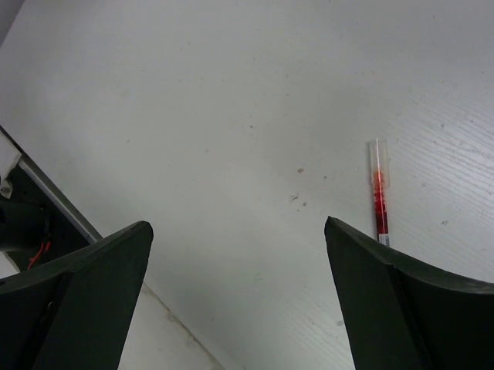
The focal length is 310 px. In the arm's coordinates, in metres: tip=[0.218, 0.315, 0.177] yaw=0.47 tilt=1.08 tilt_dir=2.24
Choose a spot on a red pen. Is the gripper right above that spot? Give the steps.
Red pen: at (380, 161)
Spot straight below the gripper: (301, 231)
Error right in the image ≈ 0.074 m
Error up in the image ≈ 0.059 m
Image right, in the arm's axes = (cos(yaw), sin(yaw)) = (cos(0.47), sin(0.47)) = (0.892, 0.453)
Image up, in the arm's axes = (-sin(yaw), cos(yaw)) = (-0.453, 0.892)
Move = error right · image right + error up · image up = 0.074 · (0.892, 0.453) + 0.059 · (-0.453, 0.892) = (0.039, 0.086) m
Target = tip + move = (0.218, 0.315) + (0.039, 0.086) = (0.257, 0.401) m
Distance to move = √(0.039² + 0.086²) = 0.094 m
Lined up (within 0.02 m)? 0.094 ≥ 0.02, so no
